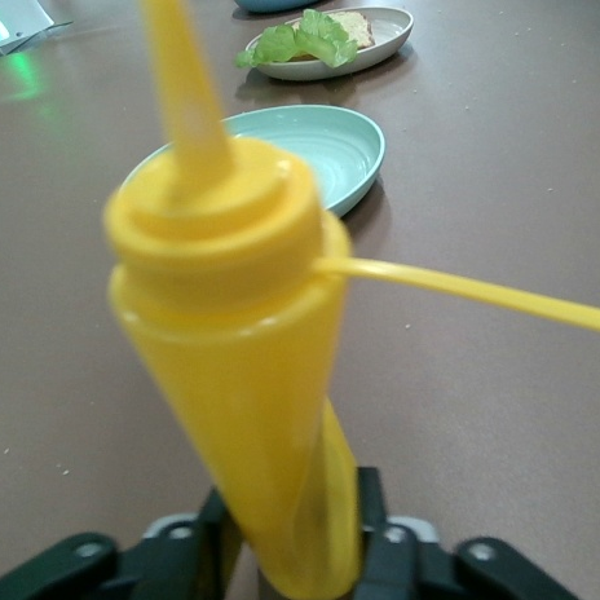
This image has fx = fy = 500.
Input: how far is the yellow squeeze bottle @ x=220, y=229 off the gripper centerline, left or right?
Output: 6 mm left
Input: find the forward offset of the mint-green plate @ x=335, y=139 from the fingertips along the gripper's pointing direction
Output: 259 mm
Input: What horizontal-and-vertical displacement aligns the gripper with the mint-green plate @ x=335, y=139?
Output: 12 mm right, then 170 mm up
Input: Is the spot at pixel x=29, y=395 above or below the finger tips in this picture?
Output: above
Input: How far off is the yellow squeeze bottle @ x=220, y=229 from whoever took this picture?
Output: 69 mm
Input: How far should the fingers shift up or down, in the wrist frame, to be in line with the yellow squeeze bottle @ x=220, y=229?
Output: 82 mm up
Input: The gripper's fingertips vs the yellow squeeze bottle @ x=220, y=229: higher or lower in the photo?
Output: lower
